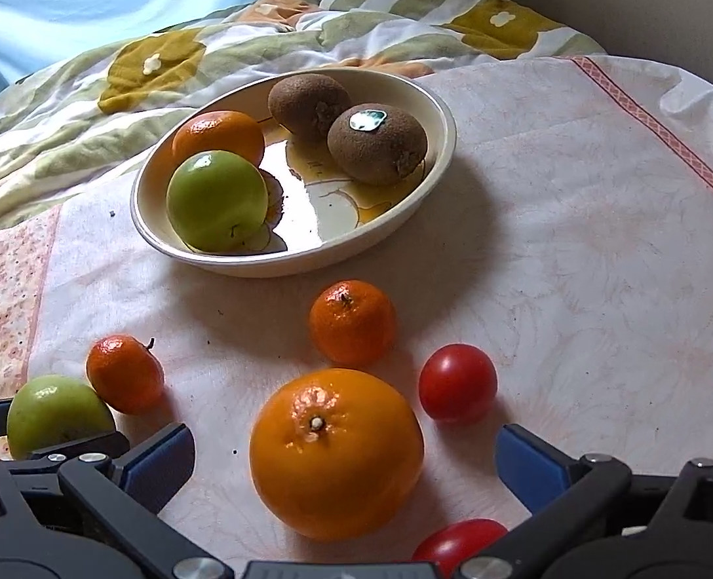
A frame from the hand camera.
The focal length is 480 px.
Camera-to-cherry tomato at (457, 382) range?
18 cm.
Is it the surface at (453, 62) or the surface at (153, 483) that's closer to the camera?
The surface at (153, 483).
Could you estimate how far the surface at (416, 346) is from the camera?
22 cm.
Using depth, how far is the surface at (168, 245) from the surface at (453, 62)?
65 cm.
